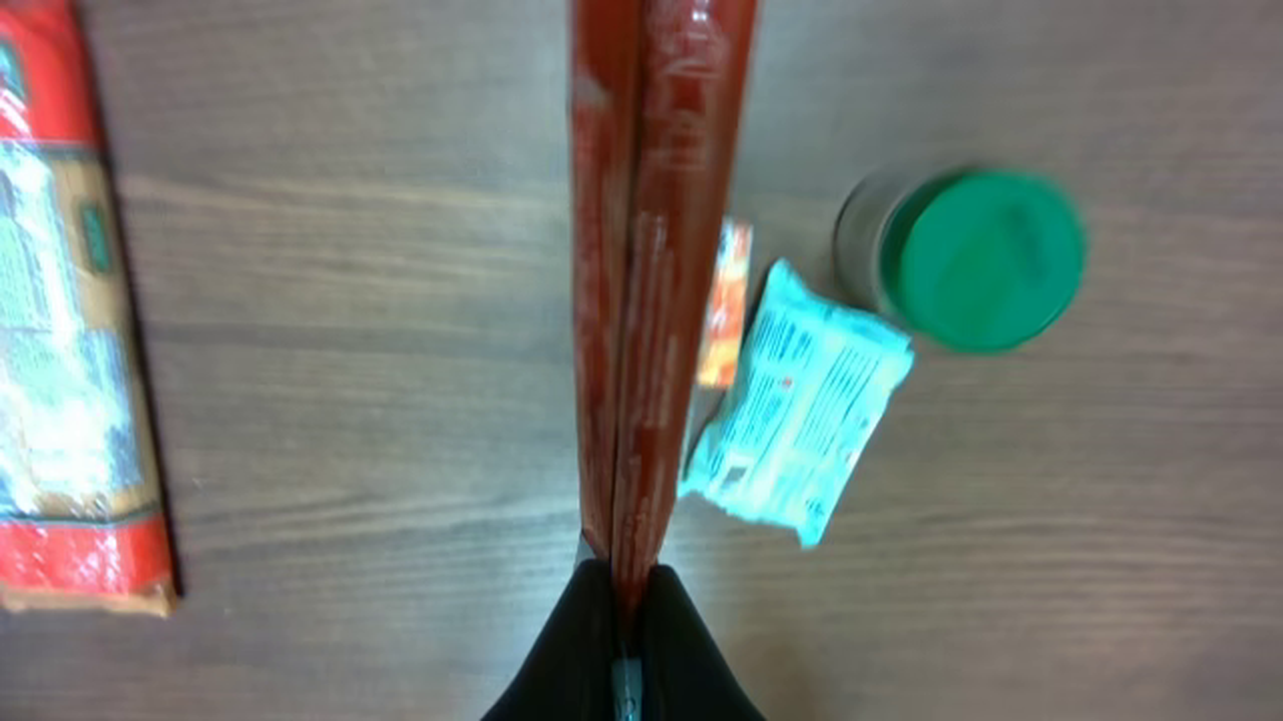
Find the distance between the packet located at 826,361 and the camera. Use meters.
0.300
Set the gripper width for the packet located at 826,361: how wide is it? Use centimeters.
6.7
